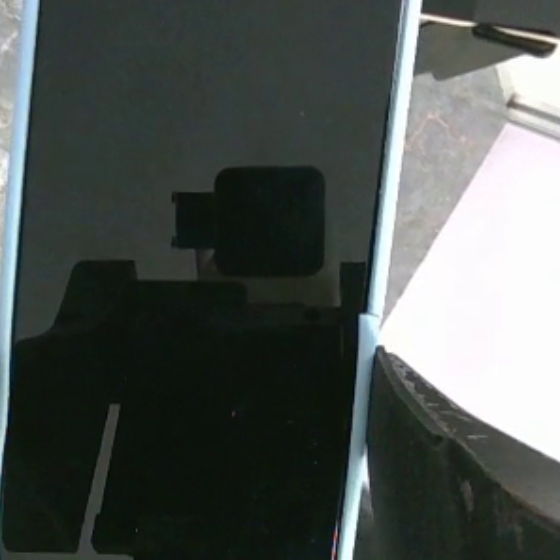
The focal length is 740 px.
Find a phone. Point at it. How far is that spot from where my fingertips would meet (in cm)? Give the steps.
Where the fingertips would meet: pixel (189, 364), depth ≈ 14.9 cm
Phone: pixel (221, 10), depth ≈ 13.6 cm
Forward = object depth - fingertip depth = 13.6 - 14.9 = -1.3 cm
Right of the fingertips ≈ 0.6 cm
Down from the fingertips ≈ -6.7 cm
Straight-line distance = √(forward² + right² + down²) = √((-1.3)² + 0.6² + (-6.7)²) = 6.9 cm
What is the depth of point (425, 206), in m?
0.808
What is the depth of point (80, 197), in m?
0.141
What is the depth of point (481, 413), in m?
0.843
